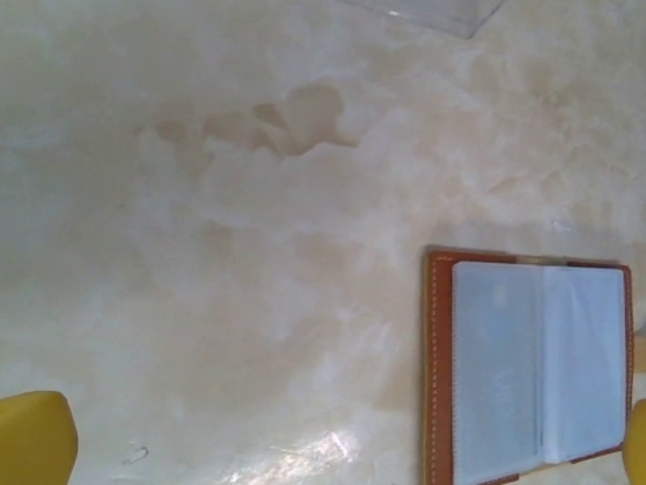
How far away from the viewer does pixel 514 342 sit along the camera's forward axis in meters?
0.26

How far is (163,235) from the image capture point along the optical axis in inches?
7.09

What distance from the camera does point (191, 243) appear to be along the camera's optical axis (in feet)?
0.61

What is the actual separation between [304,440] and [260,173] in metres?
0.10

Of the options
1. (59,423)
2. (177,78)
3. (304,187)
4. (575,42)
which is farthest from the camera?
(575,42)

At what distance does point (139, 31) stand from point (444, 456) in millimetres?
199

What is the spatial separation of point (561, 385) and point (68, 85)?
251 millimetres

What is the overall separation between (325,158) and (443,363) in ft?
0.33

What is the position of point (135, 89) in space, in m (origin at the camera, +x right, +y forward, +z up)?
(-0.060, 0.177, 0.049)

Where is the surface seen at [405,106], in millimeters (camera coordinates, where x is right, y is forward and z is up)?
(36, 237, 59)

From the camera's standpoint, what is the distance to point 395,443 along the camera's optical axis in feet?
0.74

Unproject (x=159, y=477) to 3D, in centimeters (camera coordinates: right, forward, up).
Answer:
(-5.1, 17.6, -7.3)

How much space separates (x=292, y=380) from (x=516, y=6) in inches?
8.73

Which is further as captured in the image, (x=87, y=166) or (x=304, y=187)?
(x=304, y=187)

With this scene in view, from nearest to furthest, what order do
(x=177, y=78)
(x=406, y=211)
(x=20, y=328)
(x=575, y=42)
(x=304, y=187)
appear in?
(x=20, y=328)
(x=177, y=78)
(x=304, y=187)
(x=406, y=211)
(x=575, y=42)

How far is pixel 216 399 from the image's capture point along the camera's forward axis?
187 mm

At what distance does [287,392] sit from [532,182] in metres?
0.17

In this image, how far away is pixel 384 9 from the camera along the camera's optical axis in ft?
0.76

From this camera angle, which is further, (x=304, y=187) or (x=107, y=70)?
(x=304, y=187)

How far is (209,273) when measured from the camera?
0.616 ft

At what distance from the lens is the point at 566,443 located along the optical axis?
0.27 meters

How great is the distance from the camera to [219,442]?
0.19m

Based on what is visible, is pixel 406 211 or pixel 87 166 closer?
pixel 87 166
